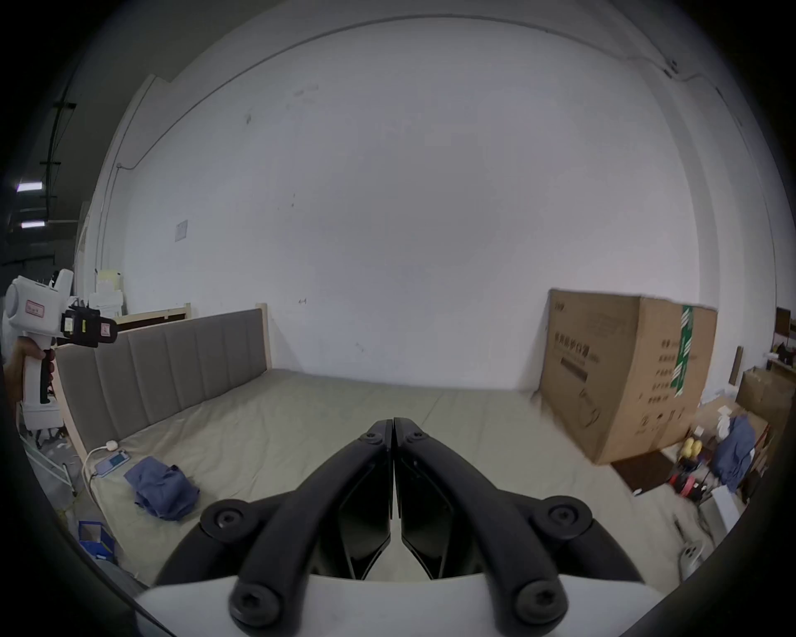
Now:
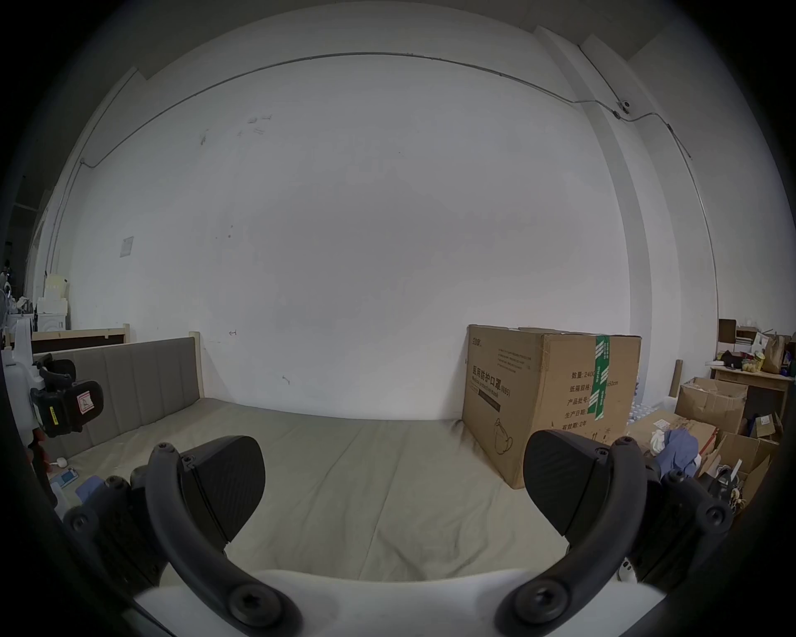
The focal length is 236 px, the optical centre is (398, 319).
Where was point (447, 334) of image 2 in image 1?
[528, 299]
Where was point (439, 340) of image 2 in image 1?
[520, 305]
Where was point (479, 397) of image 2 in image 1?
[561, 366]
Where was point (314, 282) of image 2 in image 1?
[389, 246]
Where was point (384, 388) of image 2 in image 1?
[463, 355]
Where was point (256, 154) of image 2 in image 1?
[311, 126]
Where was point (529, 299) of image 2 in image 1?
[608, 265]
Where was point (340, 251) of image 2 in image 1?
[415, 213]
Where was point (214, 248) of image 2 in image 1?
[279, 220]
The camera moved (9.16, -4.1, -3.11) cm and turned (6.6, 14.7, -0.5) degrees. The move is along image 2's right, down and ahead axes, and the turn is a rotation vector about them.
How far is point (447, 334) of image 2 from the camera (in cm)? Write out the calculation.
Match in image 1: (528, 299)
Lens distortion: too large to triangulate
Depth ~ 114.9 cm
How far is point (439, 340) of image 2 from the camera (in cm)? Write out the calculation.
Match in image 1: (520, 305)
Lens distortion: too large to triangulate
Depth ~ 114.7 cm
